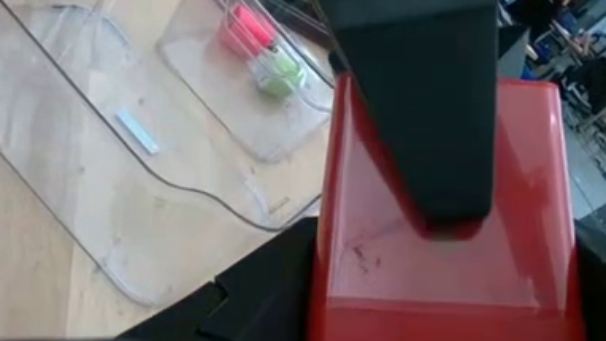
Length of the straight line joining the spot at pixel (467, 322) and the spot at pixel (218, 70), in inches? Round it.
16
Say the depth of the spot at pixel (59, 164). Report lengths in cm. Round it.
33
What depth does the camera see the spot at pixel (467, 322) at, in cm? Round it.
8
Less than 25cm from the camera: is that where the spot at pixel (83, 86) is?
No
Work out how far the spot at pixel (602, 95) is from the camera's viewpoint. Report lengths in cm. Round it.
454
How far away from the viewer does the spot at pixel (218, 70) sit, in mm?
466
